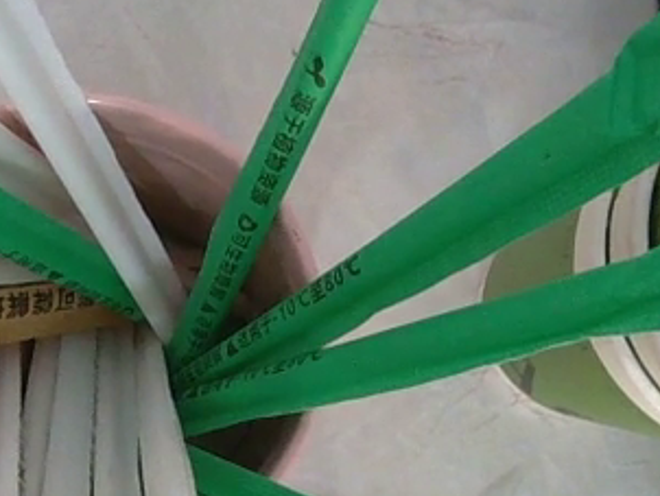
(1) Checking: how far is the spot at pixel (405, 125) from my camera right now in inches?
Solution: 11.7
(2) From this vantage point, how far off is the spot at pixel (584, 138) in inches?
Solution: 3.9
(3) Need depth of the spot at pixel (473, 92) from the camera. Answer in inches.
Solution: 11.9
